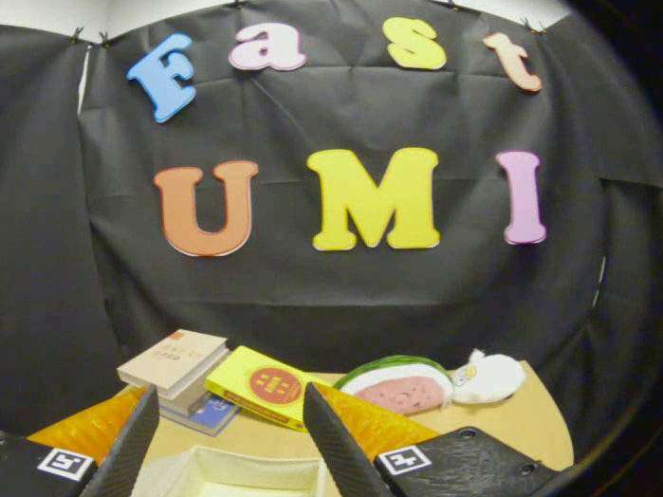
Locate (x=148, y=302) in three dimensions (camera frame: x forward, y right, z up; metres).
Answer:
(0.880, -0.603, -0.212)

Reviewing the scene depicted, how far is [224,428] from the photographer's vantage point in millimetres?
523

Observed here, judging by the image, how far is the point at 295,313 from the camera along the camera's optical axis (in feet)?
2.894

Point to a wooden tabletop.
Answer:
[522, 429]

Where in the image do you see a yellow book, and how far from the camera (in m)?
(260, 385), 0.597 m

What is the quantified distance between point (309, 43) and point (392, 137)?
1.471 ft

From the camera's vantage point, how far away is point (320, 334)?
887mm

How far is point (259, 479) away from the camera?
0.304 m

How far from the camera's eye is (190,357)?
2.075ft

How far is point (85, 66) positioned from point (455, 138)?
1373mm

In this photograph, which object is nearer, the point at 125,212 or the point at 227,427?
the point at 227,427

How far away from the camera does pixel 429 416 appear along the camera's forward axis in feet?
1.912

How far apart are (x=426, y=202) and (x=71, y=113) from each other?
1.220 metres

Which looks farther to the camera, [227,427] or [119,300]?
[119,300]

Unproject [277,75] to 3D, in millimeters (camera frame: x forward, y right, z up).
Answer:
(801, -121, 618)

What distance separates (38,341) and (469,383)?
1.192m

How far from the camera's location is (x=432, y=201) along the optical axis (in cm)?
84.2

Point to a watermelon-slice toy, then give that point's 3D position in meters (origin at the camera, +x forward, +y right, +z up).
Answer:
(399,382), at (0.580, 0.165, -0.314)

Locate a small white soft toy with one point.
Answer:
[488,377]

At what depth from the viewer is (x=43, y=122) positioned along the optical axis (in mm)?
566
